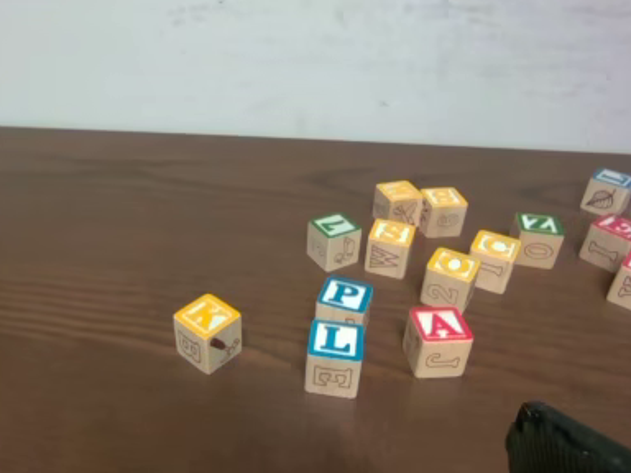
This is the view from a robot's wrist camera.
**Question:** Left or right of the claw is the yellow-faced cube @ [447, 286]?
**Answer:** right

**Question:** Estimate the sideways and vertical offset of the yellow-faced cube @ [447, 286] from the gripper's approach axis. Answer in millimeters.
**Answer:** 135 millimeters to the right, then 106 millimeters down

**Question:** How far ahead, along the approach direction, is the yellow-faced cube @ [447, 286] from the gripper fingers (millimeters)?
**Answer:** about 232 millimeters

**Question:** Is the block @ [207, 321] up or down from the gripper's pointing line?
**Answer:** down

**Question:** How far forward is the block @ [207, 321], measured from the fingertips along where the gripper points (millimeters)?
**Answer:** about 192 millimeters

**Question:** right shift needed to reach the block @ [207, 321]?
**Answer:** no

